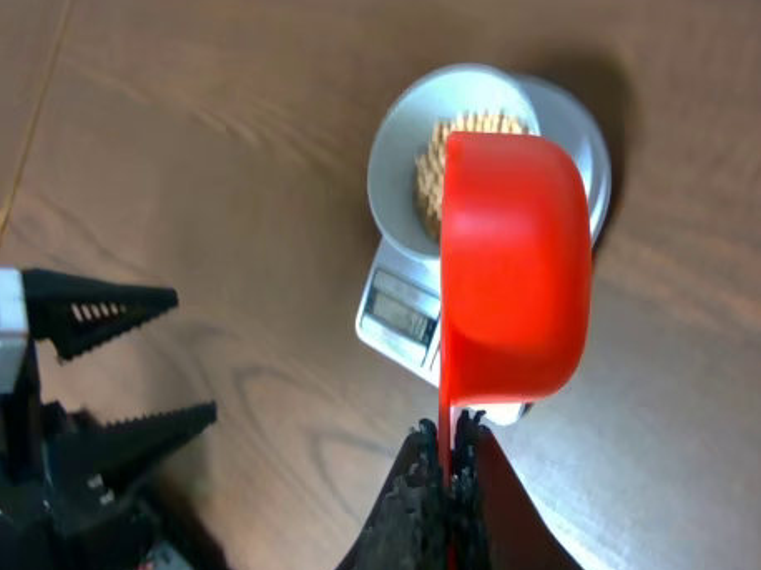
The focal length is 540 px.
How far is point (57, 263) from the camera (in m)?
0.73
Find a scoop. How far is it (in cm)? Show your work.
Location: (514, 248)
Edges: (442, 305), (588, 306)
Size in the image = sqrt((588 - 442)**2 + (306 - 305)**2) = 146 px
True size ~ 2.5 cm
Depth = focal length * true size / size in the image = 540 * 2.5 / 146 = 9.2 cm
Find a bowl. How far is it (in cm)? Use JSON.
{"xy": [462, 88], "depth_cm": 33.9}
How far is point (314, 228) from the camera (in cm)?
49.1
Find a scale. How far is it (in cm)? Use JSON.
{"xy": [399, 311], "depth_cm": 41.4}
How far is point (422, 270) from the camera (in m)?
0.40
